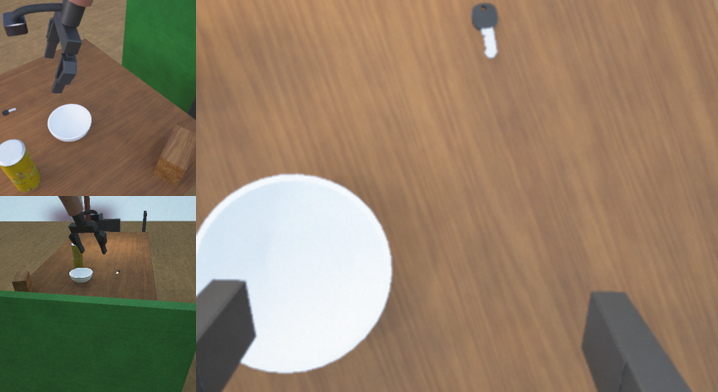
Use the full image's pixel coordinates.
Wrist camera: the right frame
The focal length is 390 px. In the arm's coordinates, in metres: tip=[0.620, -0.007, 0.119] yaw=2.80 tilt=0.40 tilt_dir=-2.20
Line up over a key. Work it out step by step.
Key: pixel (485, 24)
Spot straight below the gripper: (413, 233)
Gap right in the image ≈ 0.046 m
Gap up in the image ≈ 0.146 m
Image right, in the arm's axes = (cos(yaw), sin(yaw)) = (cos(2.80), sin(2.80)) = (-0.942, 0.335)
Image up, in the arm's axes = (-sin(yaw), cos(yaw)) = (-0.335, -0.942)
Move = gap right × image right + gap up × image up = 0.046 × (-0.942, 0.335) + 0.146 × (-0.335, -0.942) = (-0.092, -0.122) m
Goal = tip + move = (0.620, -0.007) + (-0.092, -0.122) = (0.528, -0.129) m
Length of the move = √((-0.092)² + (-0.122)²) = 0.153 m
Lined up to begin with (within 0.02 m)? 0.153 ≥ 0.02, so no
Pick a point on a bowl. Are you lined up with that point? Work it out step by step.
Bowl: pixel (296, 267)
Spot straight below the gripper: (413, 233)
Gap right in the image ≈ -0.075 m
Gap up in the image ≈ -0.022 m
Image right, in the arm's axes = (cos(yaw), sin(yaw)) = (cos(2.80), sin(2.80)) = (-0.942, 0.335)
Image up, in the arm's axes = (-sin(yaw), cos(yaw)) = (-0.335, -0.942)
Move = gap right × image right + gap up × image up = -0.075 × (-0.942, 0.335) + (-0.022) × (-0.335, -0.942) = (0.078, -0.004) m
Goal = tip + move = (0.620, -0.007) + (0.078, -0.004) = (0.698, -0.011) m
Length of the move = √(0.078² + (-0.004)²) = 0.078 m
Lined up (within 0.02 m)? 0.078 ≥ 0.02, so no
